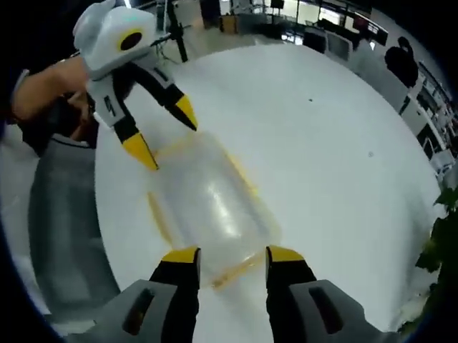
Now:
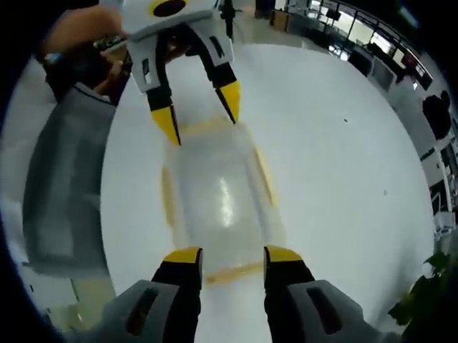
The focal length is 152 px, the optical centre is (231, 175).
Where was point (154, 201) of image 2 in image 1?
[149, 225]
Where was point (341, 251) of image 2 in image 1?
[341, 220]
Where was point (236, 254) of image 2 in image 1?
[236, 252]
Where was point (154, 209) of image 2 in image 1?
[151, 232]
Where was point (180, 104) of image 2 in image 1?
[150, 131]
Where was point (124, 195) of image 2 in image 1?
[121, 228]
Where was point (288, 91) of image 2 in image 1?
[245, 88]
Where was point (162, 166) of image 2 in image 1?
[148, 192]
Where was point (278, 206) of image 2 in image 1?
[262, 197]
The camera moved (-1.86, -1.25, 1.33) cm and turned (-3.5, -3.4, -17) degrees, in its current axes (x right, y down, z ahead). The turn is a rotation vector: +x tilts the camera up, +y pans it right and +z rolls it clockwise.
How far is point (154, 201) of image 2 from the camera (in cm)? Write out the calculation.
Match in image 1: (149, 225)
Lens distortion: too large to triangulate
Estimated depth ≈ 21.8 cm
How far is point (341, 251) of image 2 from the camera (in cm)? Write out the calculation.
Match in image 1: (341, 220)
Lens distortion: too large to triangulate
Estimated depth ≈ 18.5 cm
